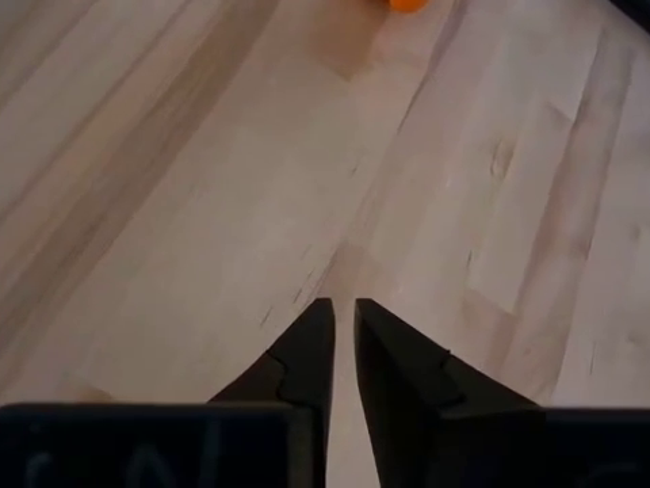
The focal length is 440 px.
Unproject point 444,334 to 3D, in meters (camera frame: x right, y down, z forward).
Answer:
(0.078, 0.059, 0.290)

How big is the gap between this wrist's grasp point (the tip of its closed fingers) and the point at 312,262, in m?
0.16

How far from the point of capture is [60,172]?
22.9 centimetres

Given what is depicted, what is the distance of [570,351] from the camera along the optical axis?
324 mm

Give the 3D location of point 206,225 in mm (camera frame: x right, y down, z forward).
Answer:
(-68, -10, 251)

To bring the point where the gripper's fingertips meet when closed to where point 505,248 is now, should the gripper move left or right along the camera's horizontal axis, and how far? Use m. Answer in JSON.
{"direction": "right", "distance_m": 0.126}

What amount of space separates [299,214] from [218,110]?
0.268ft

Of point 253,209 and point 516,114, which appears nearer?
point 253,209

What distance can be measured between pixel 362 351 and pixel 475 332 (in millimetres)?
226

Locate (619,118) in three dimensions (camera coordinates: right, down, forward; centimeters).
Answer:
(27.0, -11.5, 41.0)

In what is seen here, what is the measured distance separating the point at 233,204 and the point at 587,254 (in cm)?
28.1

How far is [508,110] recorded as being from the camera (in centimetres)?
36.0

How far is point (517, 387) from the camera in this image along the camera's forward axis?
0.30 m

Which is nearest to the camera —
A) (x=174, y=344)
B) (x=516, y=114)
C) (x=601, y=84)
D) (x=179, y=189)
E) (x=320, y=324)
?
(x=320, y=324)

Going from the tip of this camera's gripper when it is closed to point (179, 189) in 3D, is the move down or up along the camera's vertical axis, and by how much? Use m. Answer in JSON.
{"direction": "up", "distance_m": 0.052}

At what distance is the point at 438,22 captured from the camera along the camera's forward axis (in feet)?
1.17

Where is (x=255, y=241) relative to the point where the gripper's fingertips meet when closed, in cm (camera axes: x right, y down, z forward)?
(-4.8, -2.1, 14.9)

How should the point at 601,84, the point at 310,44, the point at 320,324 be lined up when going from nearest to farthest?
the point at 320,324
the point at 310,44
the point at 601,84

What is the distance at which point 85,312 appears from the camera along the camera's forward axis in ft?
0.71

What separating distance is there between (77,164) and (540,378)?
325 mm

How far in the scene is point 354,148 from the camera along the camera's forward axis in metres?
0.30

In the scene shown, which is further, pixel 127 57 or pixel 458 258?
pixel 458 258

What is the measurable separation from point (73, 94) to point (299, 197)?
0.14 m

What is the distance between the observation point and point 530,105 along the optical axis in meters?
0.37

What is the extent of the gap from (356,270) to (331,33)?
17.3 cm

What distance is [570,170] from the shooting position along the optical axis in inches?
14.56

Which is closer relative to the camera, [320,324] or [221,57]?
[320,324]
